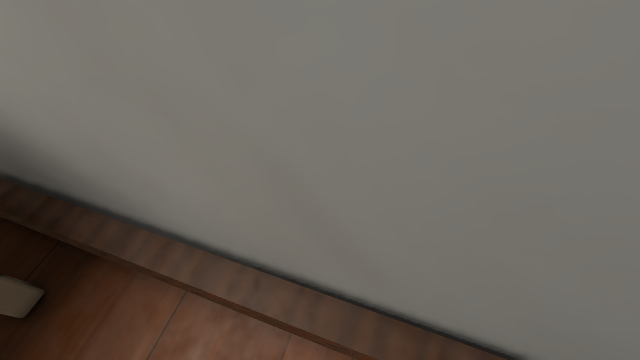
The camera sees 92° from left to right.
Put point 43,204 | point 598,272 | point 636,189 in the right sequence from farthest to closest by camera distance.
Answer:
1. point 43,204
2. point 598,272
3. point 636,189

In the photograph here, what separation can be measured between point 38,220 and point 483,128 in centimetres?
79.5

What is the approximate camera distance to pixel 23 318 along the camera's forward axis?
63.4cm

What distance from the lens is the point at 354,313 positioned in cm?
47.6

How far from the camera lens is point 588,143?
0.134m

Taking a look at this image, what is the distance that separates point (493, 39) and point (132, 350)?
73.6 cm

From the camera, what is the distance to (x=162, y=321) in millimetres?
612

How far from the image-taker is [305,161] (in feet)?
0.731

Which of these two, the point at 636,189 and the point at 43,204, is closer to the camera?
the point at 636,189

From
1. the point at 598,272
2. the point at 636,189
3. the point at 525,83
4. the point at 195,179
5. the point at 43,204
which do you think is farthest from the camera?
the point at 43,204

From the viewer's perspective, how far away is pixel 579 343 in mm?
319

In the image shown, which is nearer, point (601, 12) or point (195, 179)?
point (601, 12)

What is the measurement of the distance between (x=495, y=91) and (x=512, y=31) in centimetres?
2.6

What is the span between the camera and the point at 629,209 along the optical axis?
0.156 meters

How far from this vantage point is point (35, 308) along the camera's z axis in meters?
0.644

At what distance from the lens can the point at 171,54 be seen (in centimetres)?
18.1

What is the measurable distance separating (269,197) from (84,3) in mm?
188

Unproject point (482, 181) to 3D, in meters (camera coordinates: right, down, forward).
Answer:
(0.093, 0.001, 0.176)

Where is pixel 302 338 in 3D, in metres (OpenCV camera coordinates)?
(-0.033, 0.297, 0.579)

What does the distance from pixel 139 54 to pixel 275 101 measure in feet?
0.300

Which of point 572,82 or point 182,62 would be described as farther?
point 182,62

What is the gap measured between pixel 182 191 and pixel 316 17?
0.976 feet

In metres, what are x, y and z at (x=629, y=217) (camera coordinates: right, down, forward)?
(0.161, 0.019, 0.160)
